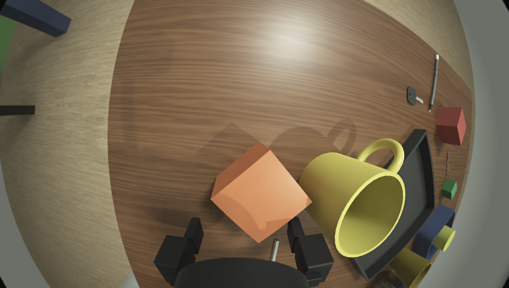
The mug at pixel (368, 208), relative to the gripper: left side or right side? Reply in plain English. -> The mug at pixel (368, 208) lies to the gripper's right.
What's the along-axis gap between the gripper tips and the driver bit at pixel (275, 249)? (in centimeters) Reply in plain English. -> Along the gripper's pointing direction, the driver bit at pixel (275, 249) lies ahead of the fingertips by 2.3 cm.
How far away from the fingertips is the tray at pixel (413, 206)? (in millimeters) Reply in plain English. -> Right now, the tray at pixel (413, 206) is 317 mm from the gripper tips.
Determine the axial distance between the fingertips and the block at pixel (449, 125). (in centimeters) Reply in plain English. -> Along where the gripper points, the separation between its tips and the block at pixel (449, 125) is 5.2 cm.
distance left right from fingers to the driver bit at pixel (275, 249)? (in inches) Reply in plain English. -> The left-right offset of the driver bit at pixel (275, 249) with respect to the end effector is 1.4 in right.
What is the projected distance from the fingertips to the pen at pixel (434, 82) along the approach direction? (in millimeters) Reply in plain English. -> Counting only the direction the gripper points, the pen at pixel (434, 82) is ahead of the jaw tips by 93 mm.
